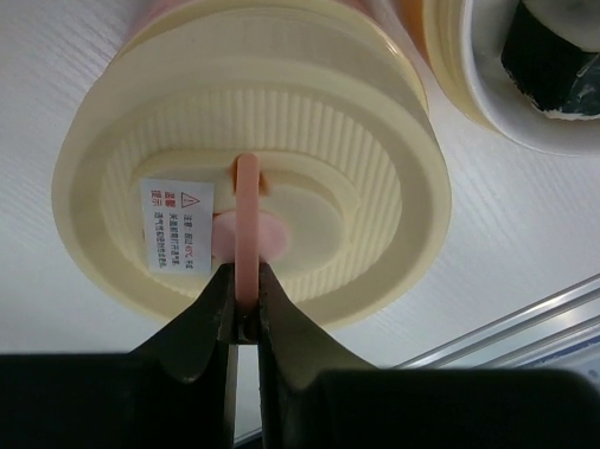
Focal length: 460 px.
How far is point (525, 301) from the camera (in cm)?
28.9
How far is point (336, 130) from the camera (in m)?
0.119
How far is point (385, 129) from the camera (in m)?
0.118
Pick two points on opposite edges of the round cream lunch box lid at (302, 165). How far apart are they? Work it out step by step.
Actual size ≈ 10.5 cm
Endpoints: (60, 155), (446, 172)
Apparent size = √((446 − 60)² + (172 − 155)²) = 386 px
